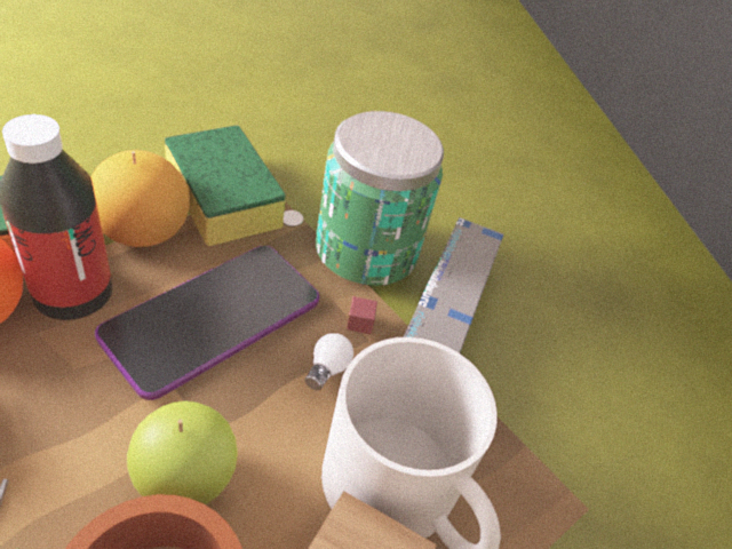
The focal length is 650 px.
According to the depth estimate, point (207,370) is 0.461 meters from the camera.
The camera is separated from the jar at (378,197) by 0.470 meters.
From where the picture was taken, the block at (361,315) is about 0.494 meters away.
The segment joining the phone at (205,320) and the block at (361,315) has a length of 0.116 meters.
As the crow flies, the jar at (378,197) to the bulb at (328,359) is 0.121 meters.
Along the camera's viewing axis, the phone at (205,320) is 0.482 meters out.
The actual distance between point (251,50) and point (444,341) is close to 0.478 meters.
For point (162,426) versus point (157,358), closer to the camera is point (162,426).
